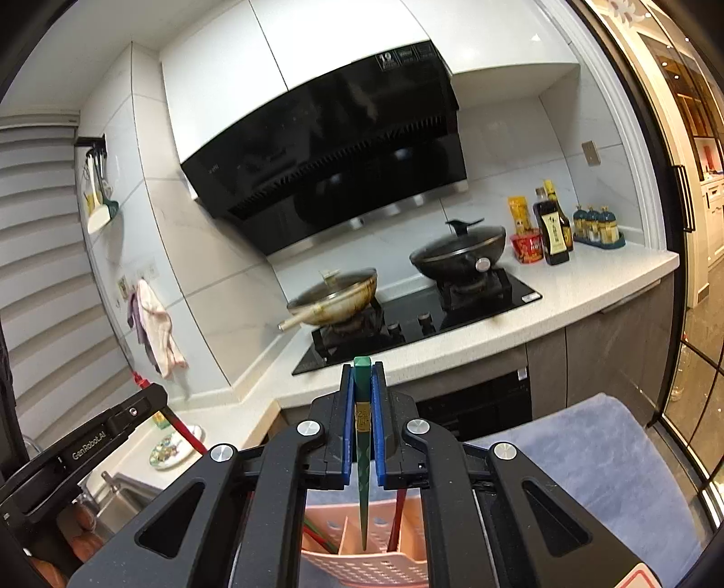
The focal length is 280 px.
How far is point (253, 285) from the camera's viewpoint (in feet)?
3.462

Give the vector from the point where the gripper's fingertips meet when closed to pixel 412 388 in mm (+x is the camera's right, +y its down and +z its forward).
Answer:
(118, 172, 537)

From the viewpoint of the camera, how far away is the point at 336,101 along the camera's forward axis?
646 millimetres

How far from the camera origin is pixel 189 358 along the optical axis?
0.751 meters

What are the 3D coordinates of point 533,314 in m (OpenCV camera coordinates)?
(0.414, 0.026, 0.595)

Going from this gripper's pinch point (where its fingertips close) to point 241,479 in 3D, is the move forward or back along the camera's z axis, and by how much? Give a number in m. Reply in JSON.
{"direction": "back", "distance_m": 0.069}

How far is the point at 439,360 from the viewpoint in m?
0.621

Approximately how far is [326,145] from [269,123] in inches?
7.62

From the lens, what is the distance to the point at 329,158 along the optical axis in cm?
81.4

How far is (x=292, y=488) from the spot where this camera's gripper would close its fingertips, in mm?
78

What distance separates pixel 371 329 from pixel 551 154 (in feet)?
3.606

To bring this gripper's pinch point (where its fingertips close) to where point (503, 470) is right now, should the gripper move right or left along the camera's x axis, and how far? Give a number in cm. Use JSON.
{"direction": "right", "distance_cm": 3.5}

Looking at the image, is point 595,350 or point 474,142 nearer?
point 595,350

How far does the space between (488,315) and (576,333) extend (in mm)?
255

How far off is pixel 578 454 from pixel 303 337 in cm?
104.5

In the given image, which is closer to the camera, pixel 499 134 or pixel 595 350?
pixel 595 350

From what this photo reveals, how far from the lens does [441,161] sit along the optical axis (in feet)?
2.922

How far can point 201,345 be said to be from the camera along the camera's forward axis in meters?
0.727

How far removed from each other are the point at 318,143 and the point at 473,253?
55.3cm

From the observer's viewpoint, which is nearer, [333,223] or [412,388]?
[412,388]

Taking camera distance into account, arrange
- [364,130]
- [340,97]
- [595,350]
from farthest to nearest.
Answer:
[364,130] → [340,97] → [595,350]

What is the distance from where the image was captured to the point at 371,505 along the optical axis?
0.768 feet

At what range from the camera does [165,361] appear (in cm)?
69.2

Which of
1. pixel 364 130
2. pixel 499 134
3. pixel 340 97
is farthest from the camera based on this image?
pixel 499 134

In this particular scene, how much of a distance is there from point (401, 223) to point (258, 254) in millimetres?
623

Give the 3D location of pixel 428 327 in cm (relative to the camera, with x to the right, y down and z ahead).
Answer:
(18.0, 6.5, 77.1)

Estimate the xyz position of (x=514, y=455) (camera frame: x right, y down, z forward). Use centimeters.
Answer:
(4.2, 4.2, 6.1)
